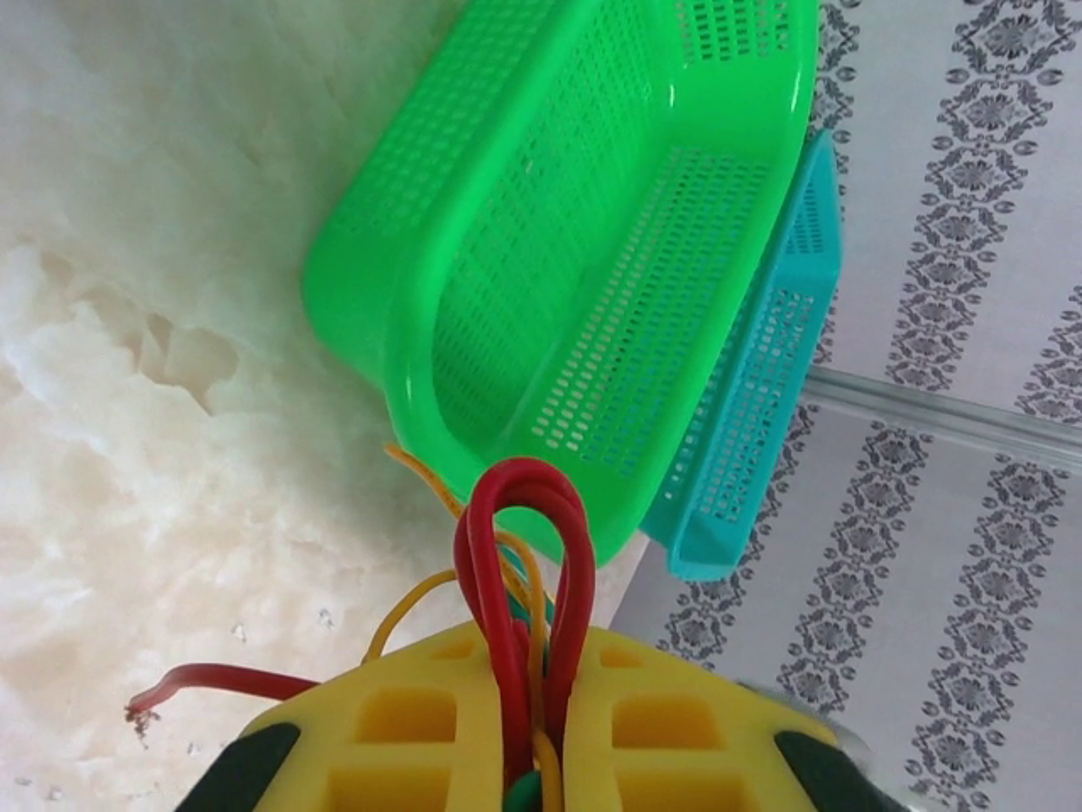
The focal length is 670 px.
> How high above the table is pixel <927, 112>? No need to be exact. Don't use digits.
One hundred fifty-nine millimetres.
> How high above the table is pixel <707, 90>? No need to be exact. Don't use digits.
Thirty-three millimetres.
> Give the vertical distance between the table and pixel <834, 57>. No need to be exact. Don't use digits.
Eighty-seven millimetres.
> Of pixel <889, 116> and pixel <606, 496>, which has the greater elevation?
Pixel <889, 116>.
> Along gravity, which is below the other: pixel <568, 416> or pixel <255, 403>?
Pixel <255, 403>.
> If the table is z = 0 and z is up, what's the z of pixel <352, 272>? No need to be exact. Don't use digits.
Forty-three millimetres.
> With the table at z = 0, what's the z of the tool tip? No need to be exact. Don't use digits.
One hundred eighty-eight millimetres.
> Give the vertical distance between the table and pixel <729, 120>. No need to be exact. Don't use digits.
Forty-nine millimetres.
